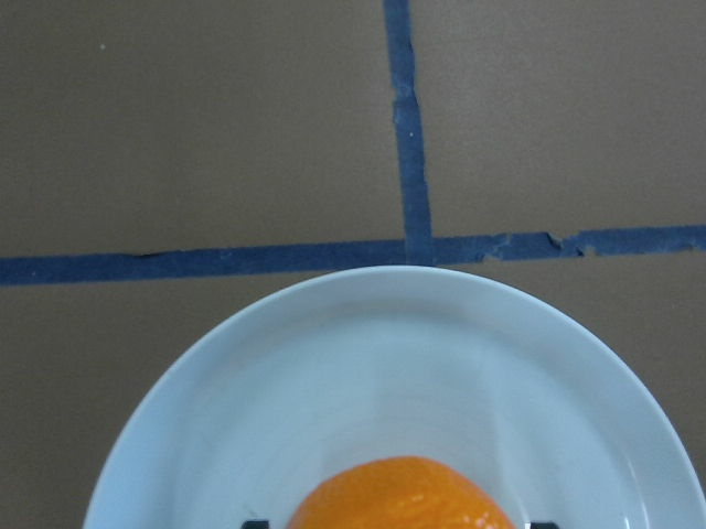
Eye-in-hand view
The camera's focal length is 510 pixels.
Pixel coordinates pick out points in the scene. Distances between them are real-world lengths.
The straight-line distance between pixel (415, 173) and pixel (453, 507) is 11.0 cm.
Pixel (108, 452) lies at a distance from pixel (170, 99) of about 12.4 cm.
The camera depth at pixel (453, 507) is 13.9 cm.
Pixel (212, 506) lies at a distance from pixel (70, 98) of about 15.0 cm.
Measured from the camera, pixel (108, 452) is 16.7 cm away.
